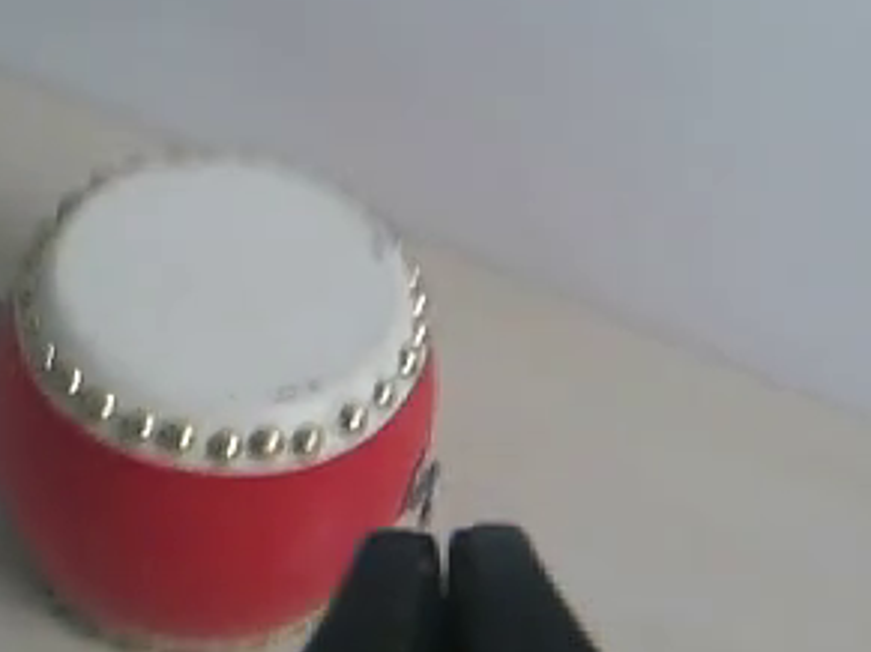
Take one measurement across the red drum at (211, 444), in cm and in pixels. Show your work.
Real size ~ 15.1 cm
Edge pixels: (211, 157), (211, 647)
Size in pixels = 647 - 157 = 490 px
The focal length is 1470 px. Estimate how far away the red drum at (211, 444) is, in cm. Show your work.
Depth = focal length * real size / size in pixels = 1470 * 15.1 / 490 = 45.3 cm
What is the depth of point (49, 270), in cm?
42.5
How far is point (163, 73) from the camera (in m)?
0.621
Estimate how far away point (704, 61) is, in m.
0.521
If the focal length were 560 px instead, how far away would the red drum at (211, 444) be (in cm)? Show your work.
Depth = focal length * real size / size in pixels = 560 * 15.1 / 490 = 17.3 cm
